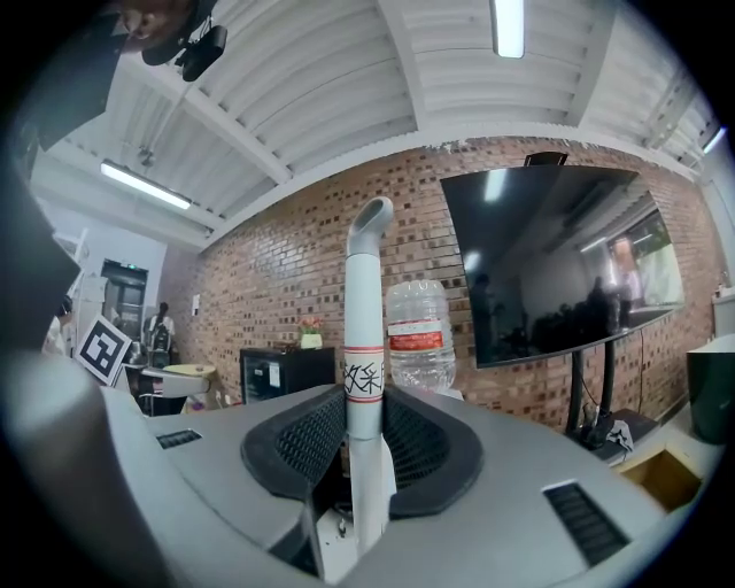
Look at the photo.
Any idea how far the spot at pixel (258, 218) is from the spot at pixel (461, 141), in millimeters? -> 2142 mm.
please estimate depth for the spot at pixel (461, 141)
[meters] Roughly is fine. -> 1.03 m.
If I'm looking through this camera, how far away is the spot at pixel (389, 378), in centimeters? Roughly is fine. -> 93 cm.
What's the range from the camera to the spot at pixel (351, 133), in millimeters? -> 1381 mm.
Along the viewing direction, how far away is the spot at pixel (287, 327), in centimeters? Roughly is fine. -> 126 cm.
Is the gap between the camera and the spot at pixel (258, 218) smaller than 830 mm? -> No.
